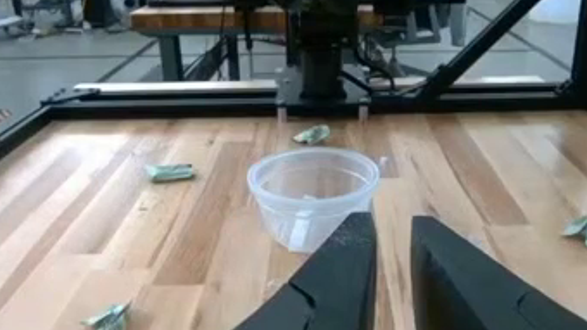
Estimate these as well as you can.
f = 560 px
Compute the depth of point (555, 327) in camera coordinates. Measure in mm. 62 millimeters.
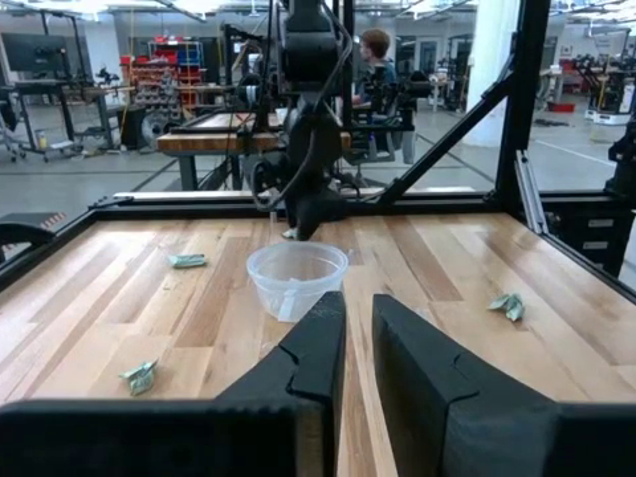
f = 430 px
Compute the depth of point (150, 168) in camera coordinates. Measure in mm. 4098 millimeters.
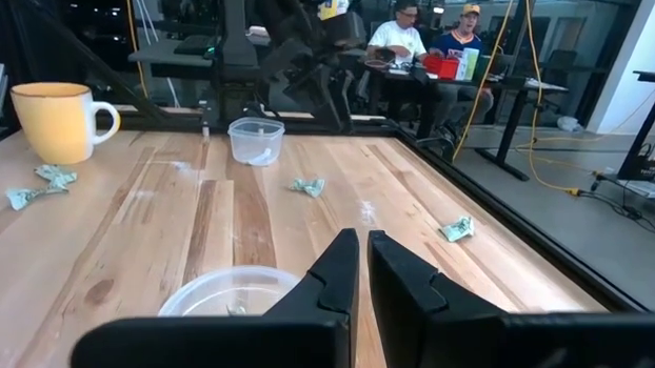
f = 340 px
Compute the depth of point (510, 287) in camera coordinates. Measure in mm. 357 millimeters.
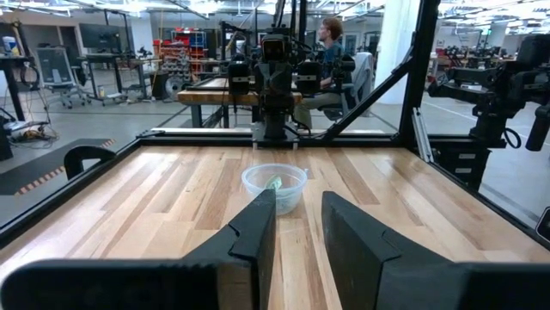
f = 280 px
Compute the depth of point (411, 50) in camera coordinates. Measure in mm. 694 millimeters.
